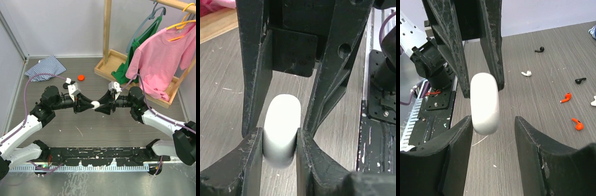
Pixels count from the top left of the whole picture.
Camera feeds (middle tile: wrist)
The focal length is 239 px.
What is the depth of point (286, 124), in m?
0.136
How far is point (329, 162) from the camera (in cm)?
9.2
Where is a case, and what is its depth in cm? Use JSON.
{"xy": [281, 129], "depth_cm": 13.5}
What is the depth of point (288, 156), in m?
0.139
